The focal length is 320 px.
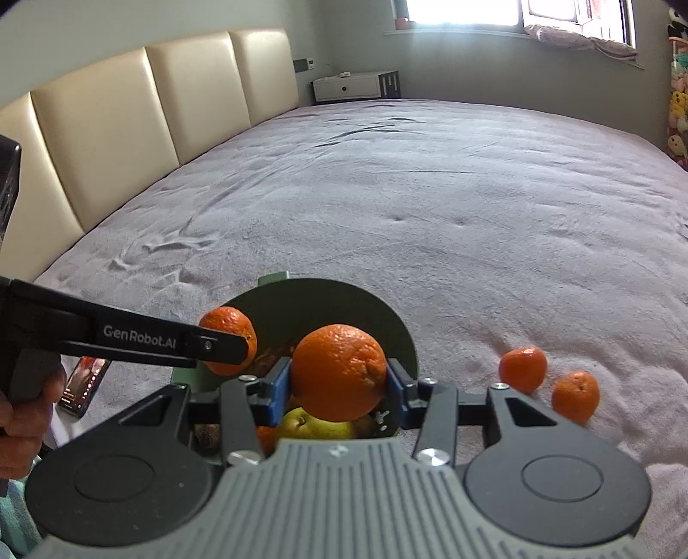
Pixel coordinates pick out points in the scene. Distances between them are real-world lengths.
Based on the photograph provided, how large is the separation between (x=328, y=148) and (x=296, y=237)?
1.601ft

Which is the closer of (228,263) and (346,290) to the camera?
(346,290)

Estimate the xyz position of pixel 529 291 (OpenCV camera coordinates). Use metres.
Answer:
(0.226, 0.002, 0.337)

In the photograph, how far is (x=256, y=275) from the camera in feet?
1.457

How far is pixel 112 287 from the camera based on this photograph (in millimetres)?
502

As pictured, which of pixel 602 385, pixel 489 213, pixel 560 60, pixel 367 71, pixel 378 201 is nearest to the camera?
pixel 602 385

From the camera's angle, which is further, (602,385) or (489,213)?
(489,213)

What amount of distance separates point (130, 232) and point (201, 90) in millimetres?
747

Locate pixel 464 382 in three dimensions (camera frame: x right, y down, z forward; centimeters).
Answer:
(11.5, 8.4, 27.1)

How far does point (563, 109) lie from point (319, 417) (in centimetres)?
232.8

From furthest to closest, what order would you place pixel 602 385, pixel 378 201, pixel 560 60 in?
pixel 560 60 → pixel 378 201 → pixel 602 385

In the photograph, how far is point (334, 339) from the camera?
126 mm

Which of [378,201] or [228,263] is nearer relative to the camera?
[228,263]

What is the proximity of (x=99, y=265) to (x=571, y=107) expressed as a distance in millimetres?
2480

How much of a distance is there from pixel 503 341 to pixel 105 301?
616mm

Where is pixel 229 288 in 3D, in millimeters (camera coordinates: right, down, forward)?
(-153, -2, 436)

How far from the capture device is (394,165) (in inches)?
27.42

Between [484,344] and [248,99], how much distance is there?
4.897 feet

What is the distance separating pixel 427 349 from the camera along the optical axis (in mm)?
309

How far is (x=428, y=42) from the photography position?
1620 mm

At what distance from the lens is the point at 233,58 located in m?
1.114

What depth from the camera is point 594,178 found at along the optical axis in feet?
1.794

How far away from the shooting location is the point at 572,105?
1405 mm
